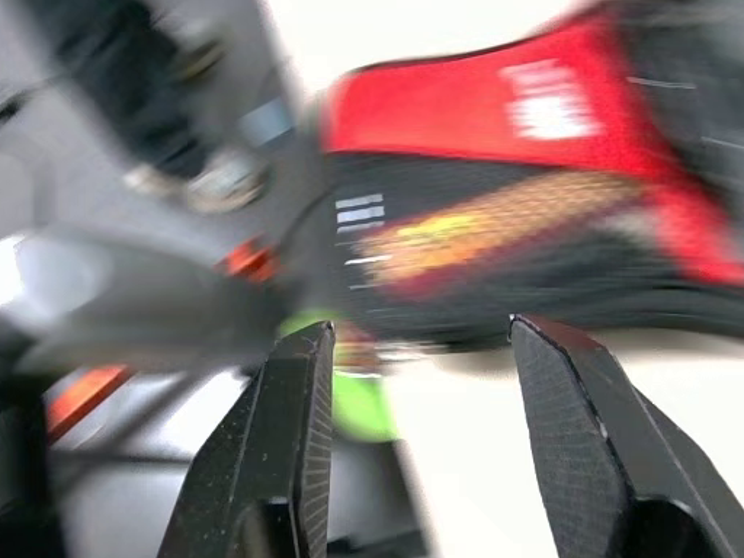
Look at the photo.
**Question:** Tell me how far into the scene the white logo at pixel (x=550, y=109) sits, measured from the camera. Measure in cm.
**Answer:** The white logo at pixel (x=550, y=109) appears at a camera distance of 21.4 cm.

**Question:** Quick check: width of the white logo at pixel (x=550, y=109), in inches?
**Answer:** For the white logo at pixel (x=550, y=109), the width is 1.2 in.

